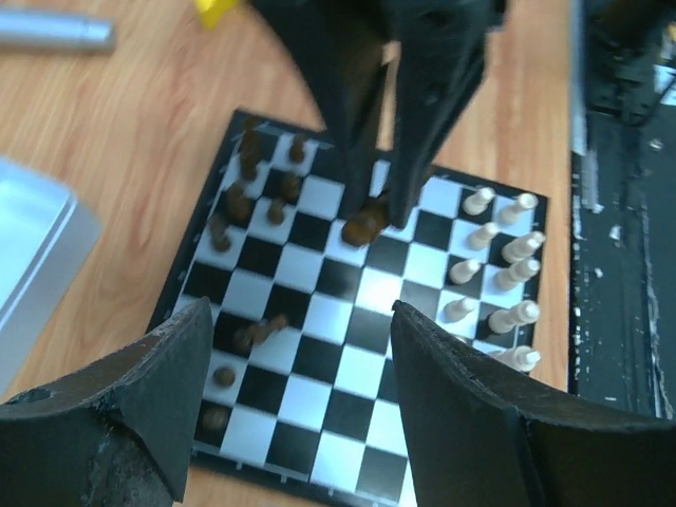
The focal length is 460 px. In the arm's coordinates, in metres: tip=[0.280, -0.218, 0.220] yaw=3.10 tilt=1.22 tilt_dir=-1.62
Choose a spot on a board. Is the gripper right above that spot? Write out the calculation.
Board: at (308, 440)
Spot straight below the gripper: (295, 369)
Gap right in the picture ≈ 0.010 m
Gap up in the picture ≈ -0.050 m
Picture right, in the arm's axes = (cos(yaw), sin(yaw)) = (cos(3.10), sin(3.10)) = (-0.999, 0.042)
Picture up, in the arm's axes = (-sin(yaw), cos(yaw)) = (-0.042, -0.999)
Move = gap right × picture right + gap up × picture up = 0.010 × (-0.999, 0.042) + (-0.050) × (-0.042, -0.999) = (-0.008, 0.050) m
New position = tip + move = (0.280, -0.218) + (-0.008, 0.050) = (0.272, -0.168) m
Distance to move = √((-0.008)² + 0.050²) = 0.051 m
Lined up (within 0.02 m)? 0.051 ≥ 0.02, so no
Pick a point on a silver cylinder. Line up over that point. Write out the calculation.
Silver cylinder: at (62, 34)
Spot straight below the gripper: (295, 369)
Gap right in the picture ≈ -0.208 m
Gap up in the picture ≈ 0.283 m
Picture right, in the arm's axes = (cos(yaw), sin(yaw)) = (cos(3.10), sin(3.10)) = (-0.999, 0.042)
Picture up, in the arm's axes = (-sin(yaw), cos(yaw)) = (-0.042, -0.999)
Move = gap right × picture right + gap up × picture up = -0.208 × (-0.999, 0.042) + 0.283 × (-0.042, -0.999) = (0.196, -0.291) m
New position = tip + move = (0.280, -0.218) + (0.196, -0.291) = (0.476, -0.509) m
Distance to move = √(0.196² + (-0.291)²) = 0.351 m
Lined up to begin with (within 0.02 m)? 0.351 ≥ 0.02, so no
